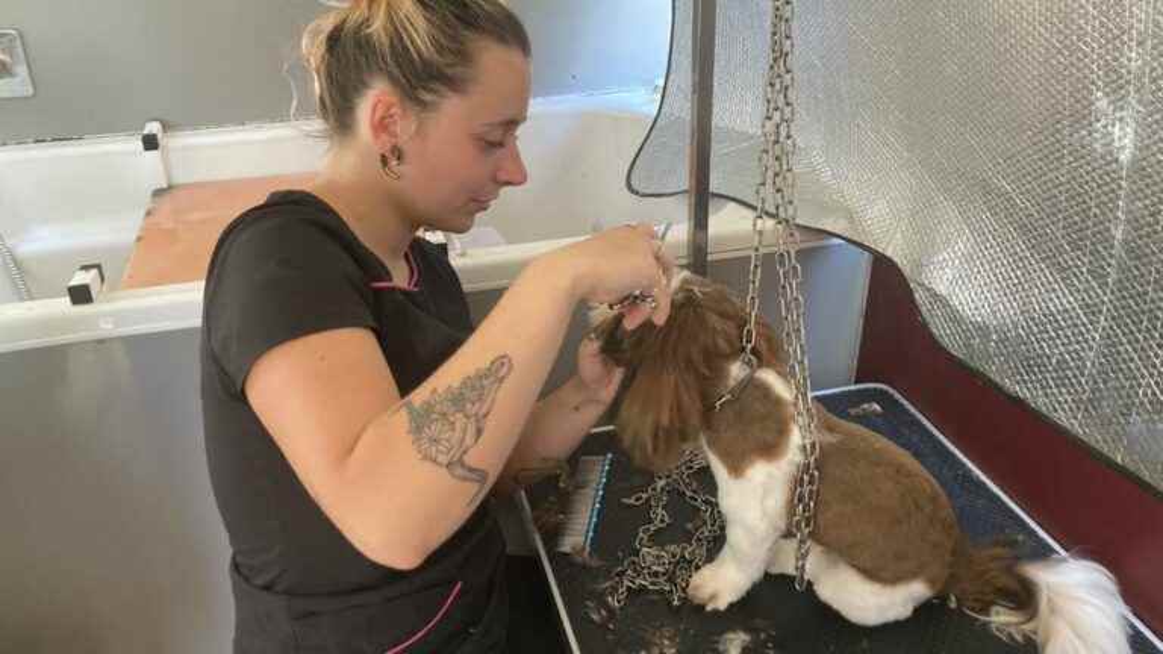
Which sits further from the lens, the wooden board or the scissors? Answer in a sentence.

The farther one is the wooden board.

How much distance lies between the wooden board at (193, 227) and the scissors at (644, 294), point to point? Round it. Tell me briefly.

approx 4 feet

